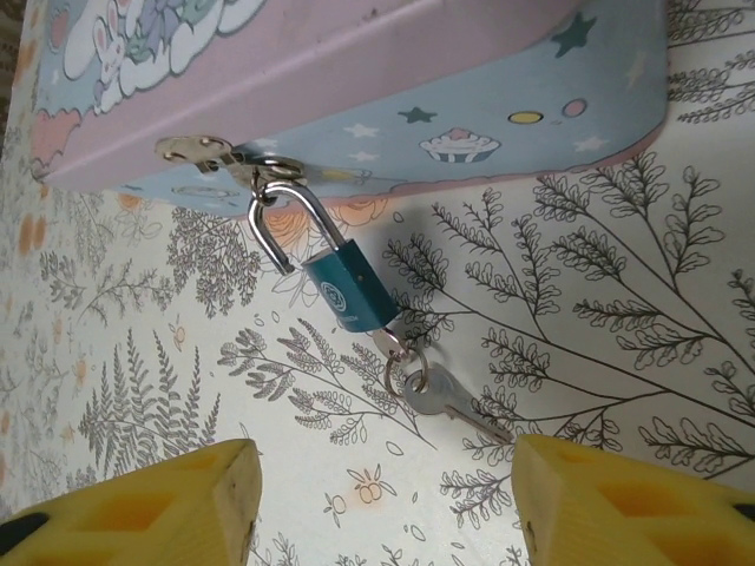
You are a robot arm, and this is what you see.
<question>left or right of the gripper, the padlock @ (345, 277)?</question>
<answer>Looks like left.</answer>
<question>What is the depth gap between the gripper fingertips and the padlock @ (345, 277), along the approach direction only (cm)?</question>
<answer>About 4.1 cm.</answer>
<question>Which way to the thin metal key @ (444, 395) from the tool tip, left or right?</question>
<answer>Easy: right.</answer>
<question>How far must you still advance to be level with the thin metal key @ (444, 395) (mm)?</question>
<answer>34 mm or so.</answer>
